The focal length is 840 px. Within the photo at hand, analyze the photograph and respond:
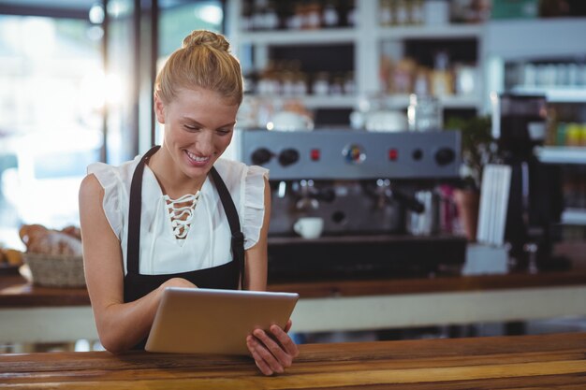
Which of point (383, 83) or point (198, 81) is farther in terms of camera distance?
point (383, 83)

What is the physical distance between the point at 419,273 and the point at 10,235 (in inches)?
227

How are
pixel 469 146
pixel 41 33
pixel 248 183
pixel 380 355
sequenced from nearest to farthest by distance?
1. pixel 380 355
2. pixel 248 183
3. pixel 469 146
4. pixel 41 33

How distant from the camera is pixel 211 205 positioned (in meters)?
1.83

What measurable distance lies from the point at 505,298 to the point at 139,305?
160 centimetres

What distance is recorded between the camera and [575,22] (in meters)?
5.22

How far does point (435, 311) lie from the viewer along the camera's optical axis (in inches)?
108

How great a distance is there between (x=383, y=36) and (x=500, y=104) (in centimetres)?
277

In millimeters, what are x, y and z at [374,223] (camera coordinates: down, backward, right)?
(95, -2832, 276)

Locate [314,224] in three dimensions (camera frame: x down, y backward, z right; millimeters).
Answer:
(97, -2713, 68)

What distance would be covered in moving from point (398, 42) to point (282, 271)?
137 inches

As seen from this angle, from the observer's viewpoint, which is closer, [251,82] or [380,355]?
[380,355]

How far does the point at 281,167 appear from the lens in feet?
8.79

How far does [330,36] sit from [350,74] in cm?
30

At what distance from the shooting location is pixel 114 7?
20.3ft

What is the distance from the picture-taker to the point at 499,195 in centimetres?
292

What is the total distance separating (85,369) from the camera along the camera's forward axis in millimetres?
1460

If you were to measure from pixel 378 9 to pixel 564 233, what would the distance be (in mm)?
1927

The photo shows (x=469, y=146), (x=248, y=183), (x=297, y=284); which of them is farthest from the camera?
(x=469, y=146)

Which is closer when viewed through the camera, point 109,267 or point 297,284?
point 109,267

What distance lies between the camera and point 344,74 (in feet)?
19.4

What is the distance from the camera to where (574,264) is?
9.93 feet

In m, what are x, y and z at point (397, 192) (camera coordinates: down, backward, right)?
(-0.01, -2.78, 0.35)
